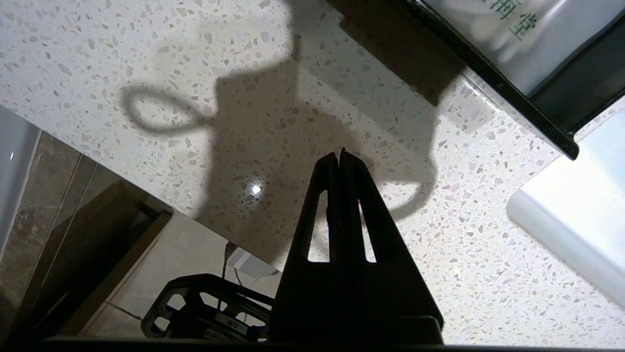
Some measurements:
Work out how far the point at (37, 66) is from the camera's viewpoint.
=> 170 mm
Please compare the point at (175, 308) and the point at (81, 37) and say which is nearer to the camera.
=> the point at (81, 37)
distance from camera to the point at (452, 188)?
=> 186 mm
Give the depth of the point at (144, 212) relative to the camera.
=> 1353 mm
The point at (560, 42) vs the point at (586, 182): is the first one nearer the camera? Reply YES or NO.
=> YES
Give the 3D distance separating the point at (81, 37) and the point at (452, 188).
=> 217 mm
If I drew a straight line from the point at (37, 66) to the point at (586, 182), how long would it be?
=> 311 mm
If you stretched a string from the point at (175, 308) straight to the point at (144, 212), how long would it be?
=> 1134 mm
